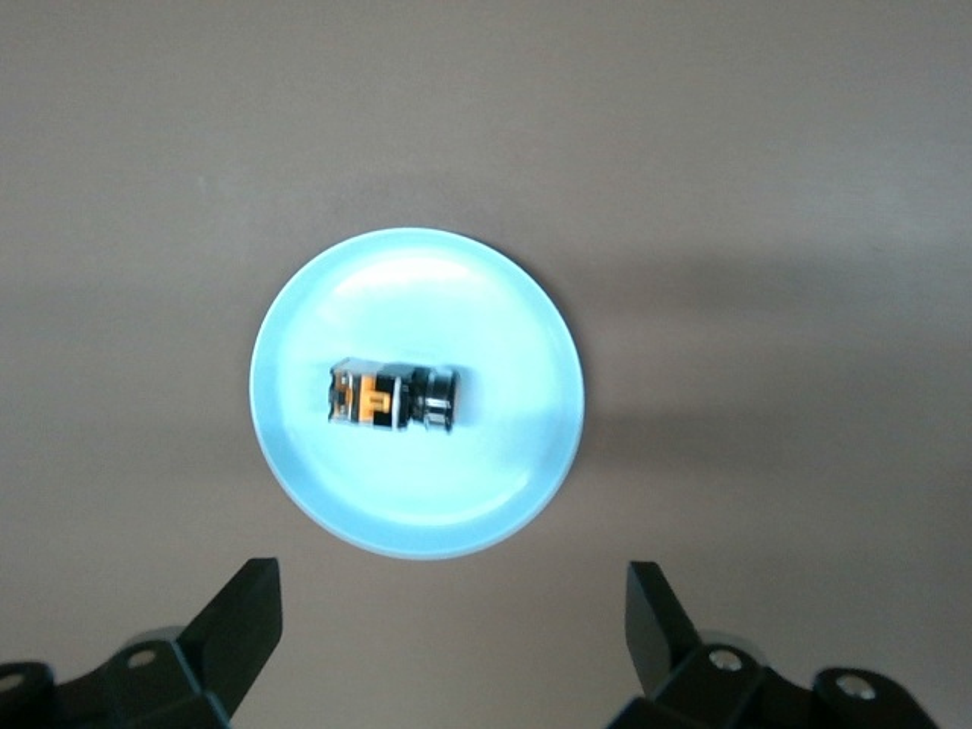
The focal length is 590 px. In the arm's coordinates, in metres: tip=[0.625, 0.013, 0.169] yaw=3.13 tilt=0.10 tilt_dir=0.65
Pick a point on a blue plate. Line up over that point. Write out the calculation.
Blue plate: pixel (457, 509)
Spot straight below the gripper: (496, 435)
Gap right in the image ≈ -0.023 m
Gap up in the image ≈ -0.045 m
Image right, in the arm's axes = (cos(yaw), sin(yaw)) = (cos(3.13), sin(3.13)) = (-1.000, 0.012)
Image up, in the arm's axes = (-sin(yaw), cos(yaw)) = (-0.012, -1.000)
Move = gap right × image right + gap up × image up = -0.023 × (-1.000, 0.012) + (-0.045) × (-0.012, -1.000) = (0.024, 0.045) m
Target = tip + move = (0.625, 0.013) + (0.024, 0.045) = (0.649, 0.058) m
Length of the move = √(0.024² + 0.045²) = 0.051 m
Lined up before the move (within 0.02 m)? 0.051 ≥ 0.02, so no
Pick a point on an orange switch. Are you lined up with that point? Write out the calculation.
Orange switch: pixel (392, 395)
Spot straight below the gripper: (496, 435)
Gap right in the image ≈ -0.050 m
Gap up in the image ≈ 0.028 m
Image right, in the arm's axes = (cos(yaw), sin(yaw)) = (cos(3.13), sin(3.13)) = (-1.000, 0.012)
Image up, in the arm's axes = (-sin(yaw), cos(yaw)) = (-0.012, -1.000)
Move = gap right × image right + gap up × image up = -0.050 × (-1.000, 0.012) + 0.028 × (-0.012, -1.000) = (0.050, -0.029) m
Target = tip + move = (0.625, 0.013) + (0.050, -0.029) = (0.675, -0.016) m
Length of the move = √(0.050² + (-0.029)²) = 0.058 m
Lined up (within 0.02 m)? 0.058 ≥ 0.02, so no
